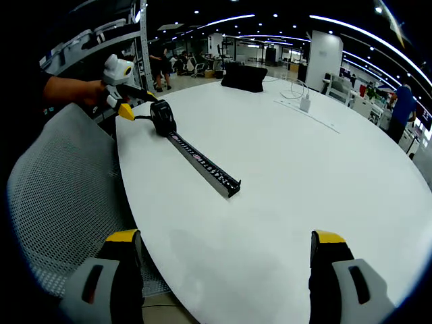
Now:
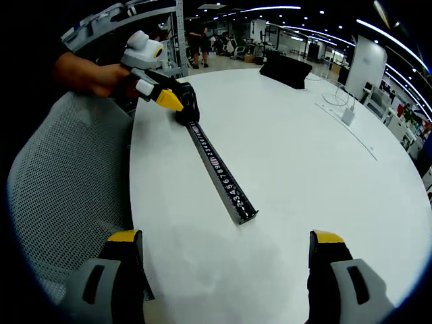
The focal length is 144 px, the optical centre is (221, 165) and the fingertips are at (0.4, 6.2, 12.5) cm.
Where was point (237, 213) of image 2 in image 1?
[225, 188]
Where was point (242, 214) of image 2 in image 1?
[229, 188]
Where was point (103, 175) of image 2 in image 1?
[97, 183]
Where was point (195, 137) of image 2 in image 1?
[177, 144]
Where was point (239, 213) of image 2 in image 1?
[226, 187]
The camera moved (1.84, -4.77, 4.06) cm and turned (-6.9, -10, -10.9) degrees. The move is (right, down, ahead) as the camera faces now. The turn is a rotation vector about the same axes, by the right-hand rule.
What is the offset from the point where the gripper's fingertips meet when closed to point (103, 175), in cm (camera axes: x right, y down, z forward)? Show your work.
Same point in image 1: (97, 183)
Lens distortion: large, but it mostly cancels out here
Corrected for the turn = (97, 183) rotated by (6.9, 10, 10.9) degrees = (136, 146)
Parallax in x = 136 - 103 = 33 px
Pixels from centre = 136 - 221 = -85 px
Depth = (focal length * move right - pixels from centre * move ahead) / parallax = (144 * 1.84 - (-85) * 4.06) / 33 = (264.96 - (-345.1)) / 33 = 610.06 / 33 = 18.5 cm
Right of the camera: about -20.4 cm
Down from the camera: about 1.7 cm
Offset = (right, down, depth) - fingertips = (-20.4, 1.7, 18.5) - (0.4, 6.2, 12.5) = (-20.8, -4.5, 6.0) cm
If I closed now, would that point be between the fingertips? no
